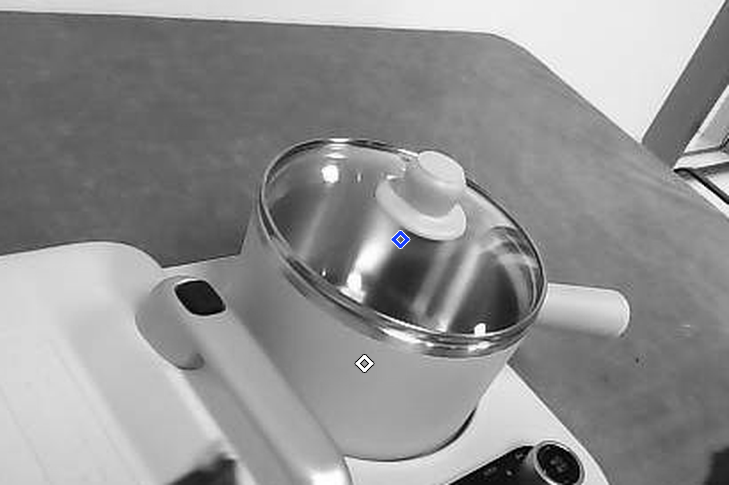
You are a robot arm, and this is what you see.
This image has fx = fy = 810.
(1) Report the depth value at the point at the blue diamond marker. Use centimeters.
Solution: 40.5 cm
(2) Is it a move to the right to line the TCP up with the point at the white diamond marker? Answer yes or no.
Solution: no
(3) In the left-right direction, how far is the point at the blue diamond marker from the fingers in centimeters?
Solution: left 3.9 cm
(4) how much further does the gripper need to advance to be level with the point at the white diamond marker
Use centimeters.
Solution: 22.7 cm
